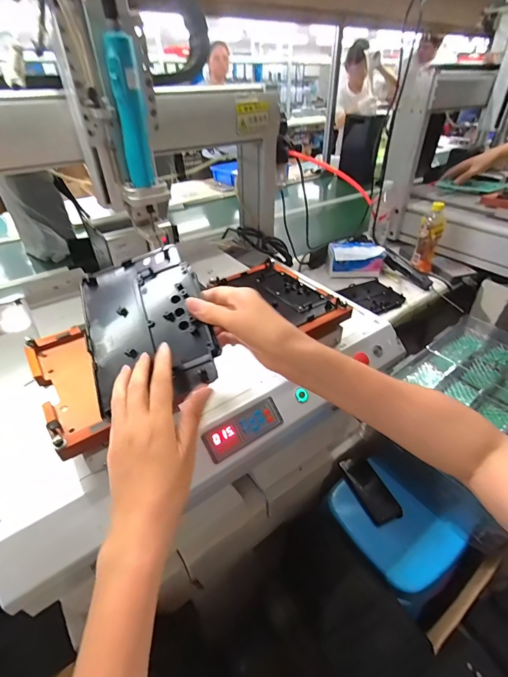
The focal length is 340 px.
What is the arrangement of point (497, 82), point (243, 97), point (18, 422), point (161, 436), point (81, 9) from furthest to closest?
point (497, 82)
point (243, 97)
point (18, 422)
point (81, 9)
point (161, 436)

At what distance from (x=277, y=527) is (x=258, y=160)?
2.681 feet

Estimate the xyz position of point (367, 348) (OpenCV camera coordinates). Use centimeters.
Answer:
(19.7, 1.7, 58.6)

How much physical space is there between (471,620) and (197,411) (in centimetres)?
83.0

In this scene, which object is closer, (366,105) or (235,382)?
(235,382)

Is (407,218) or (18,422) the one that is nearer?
(18,422)

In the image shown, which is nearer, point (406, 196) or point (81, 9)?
point (81, 9)

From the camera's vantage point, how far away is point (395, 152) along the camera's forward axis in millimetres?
993

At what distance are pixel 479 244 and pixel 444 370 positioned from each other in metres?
0.393

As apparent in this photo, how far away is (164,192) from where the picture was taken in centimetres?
50.1

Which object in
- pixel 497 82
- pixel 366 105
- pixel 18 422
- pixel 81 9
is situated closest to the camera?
pixel 81 9

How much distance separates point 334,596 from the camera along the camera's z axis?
24.03 inches

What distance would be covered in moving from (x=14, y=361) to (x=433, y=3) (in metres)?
1.515

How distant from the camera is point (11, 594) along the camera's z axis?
1.106 ft

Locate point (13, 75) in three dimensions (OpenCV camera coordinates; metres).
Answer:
(-0.337, -0.368, 0.471)

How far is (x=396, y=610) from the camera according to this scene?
1.934 feet

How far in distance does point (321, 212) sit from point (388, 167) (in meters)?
0.958

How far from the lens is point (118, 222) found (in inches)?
24.62

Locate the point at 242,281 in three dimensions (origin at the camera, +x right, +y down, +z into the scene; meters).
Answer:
(-0.022, -0.107, 0.628)

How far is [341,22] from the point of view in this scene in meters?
1.614

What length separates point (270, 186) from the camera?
30.40 inches

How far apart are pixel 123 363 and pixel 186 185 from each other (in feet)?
5.334

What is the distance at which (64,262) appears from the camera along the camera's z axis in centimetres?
120.9
